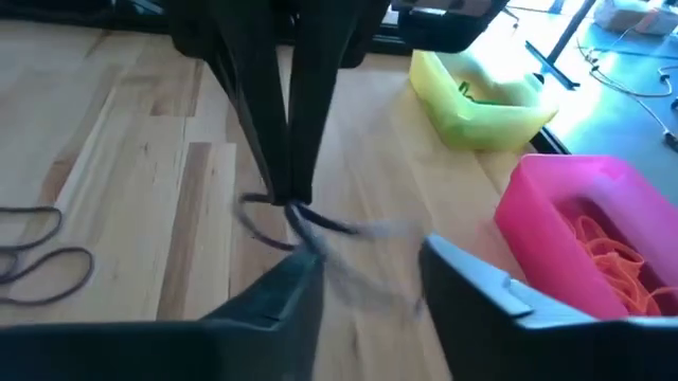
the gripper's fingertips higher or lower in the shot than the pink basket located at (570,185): lower
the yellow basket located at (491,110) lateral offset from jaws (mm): right by 140
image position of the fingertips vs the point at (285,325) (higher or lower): higher
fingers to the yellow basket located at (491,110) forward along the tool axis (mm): 269
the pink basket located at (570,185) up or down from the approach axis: down
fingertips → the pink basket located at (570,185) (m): 0.32
